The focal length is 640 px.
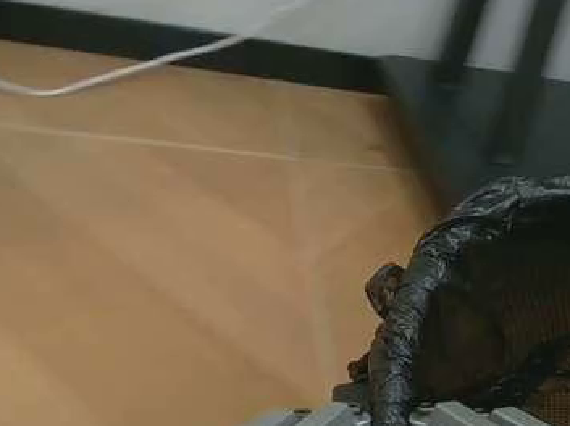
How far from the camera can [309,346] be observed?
0.58 metres

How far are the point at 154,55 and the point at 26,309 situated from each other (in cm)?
51.1

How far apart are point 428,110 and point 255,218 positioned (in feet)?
0.91

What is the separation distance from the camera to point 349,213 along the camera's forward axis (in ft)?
2.49

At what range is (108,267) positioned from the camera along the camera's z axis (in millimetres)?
625

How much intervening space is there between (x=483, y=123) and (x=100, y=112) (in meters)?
0.50

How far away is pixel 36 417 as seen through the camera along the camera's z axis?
0.48 metres

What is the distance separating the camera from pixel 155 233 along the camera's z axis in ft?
2.22

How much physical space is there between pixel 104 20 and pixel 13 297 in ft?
1.66

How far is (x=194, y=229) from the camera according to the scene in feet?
2.27

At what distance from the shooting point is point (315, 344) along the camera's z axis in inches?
22.80

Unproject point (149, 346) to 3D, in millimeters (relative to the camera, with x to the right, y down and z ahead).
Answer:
(-114, 114, 550)

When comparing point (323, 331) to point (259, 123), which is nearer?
point (323, 331)

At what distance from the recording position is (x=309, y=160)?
0.84m

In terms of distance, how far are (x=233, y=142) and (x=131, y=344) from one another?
0.36 meters

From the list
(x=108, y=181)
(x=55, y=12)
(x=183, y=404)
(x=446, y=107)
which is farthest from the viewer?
(x=55, y=12)

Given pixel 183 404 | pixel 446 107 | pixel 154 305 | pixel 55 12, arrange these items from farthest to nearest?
pixel 55 12, pixel 446 107, pixel 154 305, pixel 183 404

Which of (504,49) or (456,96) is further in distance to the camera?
(504,49)

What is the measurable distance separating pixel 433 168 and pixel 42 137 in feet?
1.50

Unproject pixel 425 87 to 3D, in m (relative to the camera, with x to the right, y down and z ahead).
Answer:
(0.197, -0.174, 0.884)

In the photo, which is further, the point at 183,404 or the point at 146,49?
the point at 146,49

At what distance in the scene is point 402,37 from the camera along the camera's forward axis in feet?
3.27

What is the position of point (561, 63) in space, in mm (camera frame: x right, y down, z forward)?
(463, -251, 1039)
